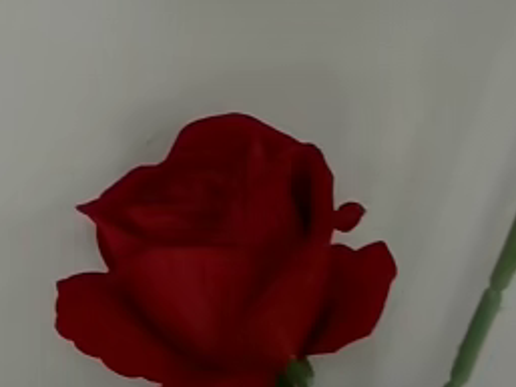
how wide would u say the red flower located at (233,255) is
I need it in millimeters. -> 74 mm
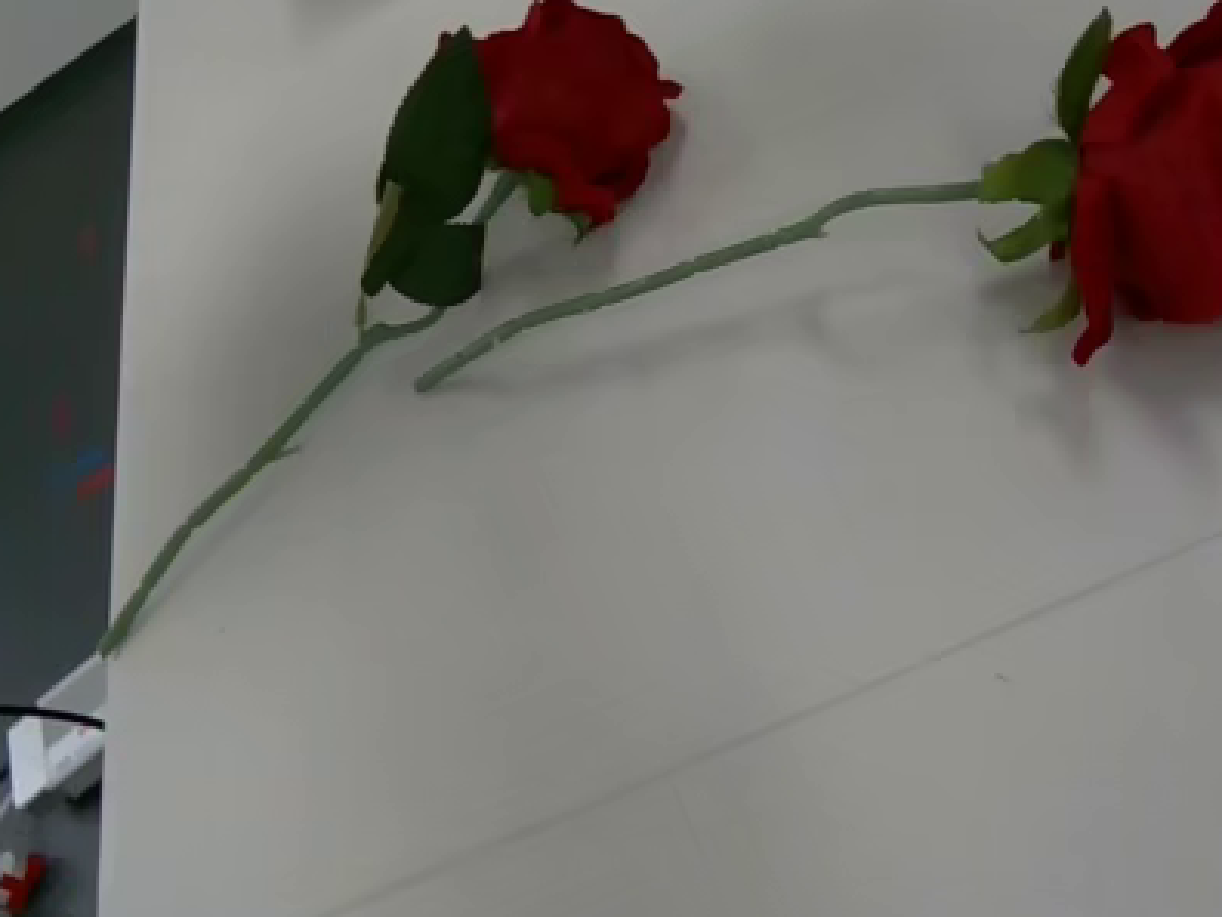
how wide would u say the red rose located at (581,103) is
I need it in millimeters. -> 70 mm
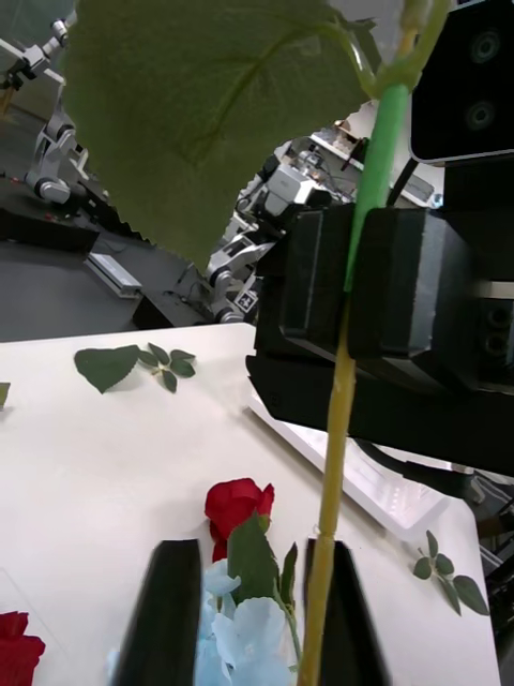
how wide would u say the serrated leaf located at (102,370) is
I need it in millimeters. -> 68 mm
